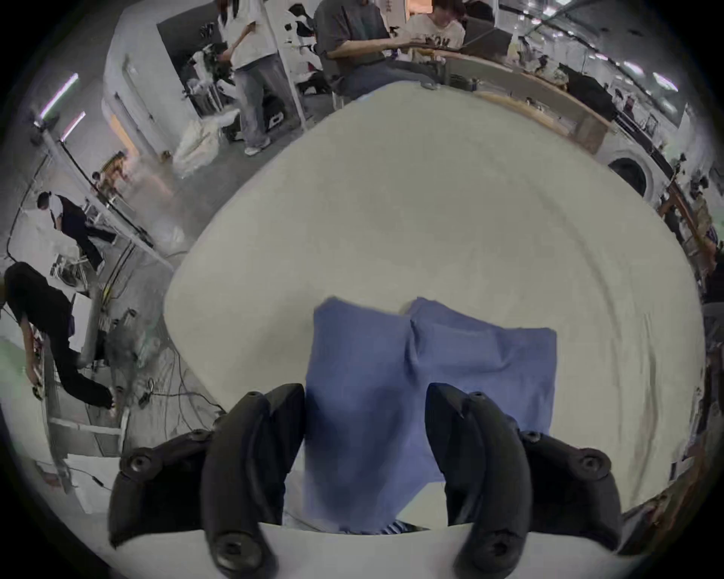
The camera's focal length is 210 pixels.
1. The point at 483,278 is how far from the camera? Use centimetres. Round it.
about 21 cm
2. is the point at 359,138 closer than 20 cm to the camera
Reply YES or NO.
NO
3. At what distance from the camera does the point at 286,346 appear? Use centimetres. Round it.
about 20 cm
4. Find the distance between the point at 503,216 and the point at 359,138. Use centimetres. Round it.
about 27 cm
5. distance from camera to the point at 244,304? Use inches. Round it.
about 9 in
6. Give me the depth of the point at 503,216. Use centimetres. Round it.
about 24 cm
